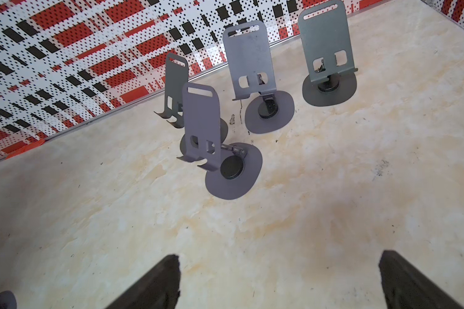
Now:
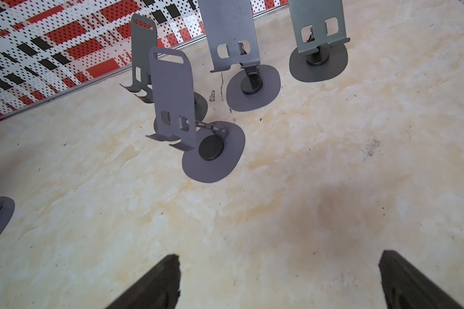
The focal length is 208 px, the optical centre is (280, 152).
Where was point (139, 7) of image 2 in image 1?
[168, 42]
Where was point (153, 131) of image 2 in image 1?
[180, 152]
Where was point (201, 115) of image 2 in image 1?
[223, 138]
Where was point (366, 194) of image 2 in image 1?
[376, 212]
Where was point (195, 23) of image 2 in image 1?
[216, 53]
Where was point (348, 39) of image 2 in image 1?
[356, 69]
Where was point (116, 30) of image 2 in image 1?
[147, 61]
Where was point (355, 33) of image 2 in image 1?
[363, 60]
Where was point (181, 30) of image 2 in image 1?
[204, 60]
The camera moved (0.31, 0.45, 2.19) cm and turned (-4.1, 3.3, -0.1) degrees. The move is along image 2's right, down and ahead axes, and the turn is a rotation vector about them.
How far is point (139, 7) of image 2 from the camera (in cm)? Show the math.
Match in image 1: (168, 42)
Lens distortion: small, but non-square pixels can throw off triangulation
Depth by eye ≈ 39.6 cm
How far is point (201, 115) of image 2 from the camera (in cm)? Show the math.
Match in image 1: (223, 138)
Lens distortion: small
Corrected for the turn = (223, 138) rotated by (4.1, -3.3, 0.1) degrees = (209, 122)
Disparity in x = 209 − 201 = 8 px, too small to triangulate
Depth by eye ≈ 30.0 cm
